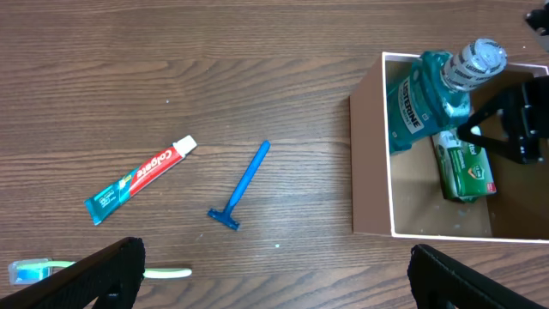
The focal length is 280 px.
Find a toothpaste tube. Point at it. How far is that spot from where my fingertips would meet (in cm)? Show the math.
Where the fingertips would meet: at (272, 253), depth: about 9.5 cm
Toothpaste tube: at (104, 202), depth: about 32.4 cm
Ahead = object depth - fingertip depth = 32.4 - 9.5 = 22.9 cm
Right of the fingertips: about -20.0 cm
Down from the fingertips: about 2.2 cm
Distance = sqrt(ahead^2 + right^2 + down^2) = sqrt(22.9^2 + (-20.0)^2 + 2.2^2) = 30.5 cm
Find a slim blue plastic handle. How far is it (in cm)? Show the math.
Location: (262, 153)
Opposite edges: (230, 207), (268, 142)
Apparent size = sqrt((268 - 230)^2 + (207 - 142)^2) = 75 px
True size: about 9.3 cm
Depth = focal length * true size / apparent size = 280 * 9.3 / 75 = 34.7 cm
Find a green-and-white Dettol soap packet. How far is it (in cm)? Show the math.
Location: (461, 158)
Opposite edges: (440, 171), (487, 159)
Apparent size = sqrt((487 - 440)^2 + (171 - 159)^2) = 49 px
True size: about 5.8 cm
Depth = focal length * true size / apparent size = 280 * 5.8 / 49 = 33.1 cm
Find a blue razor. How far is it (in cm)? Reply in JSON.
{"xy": [221, 215], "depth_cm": 33.1}
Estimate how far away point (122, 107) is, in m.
0.361
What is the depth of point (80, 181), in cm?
33.5
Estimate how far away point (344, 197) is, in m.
0.354
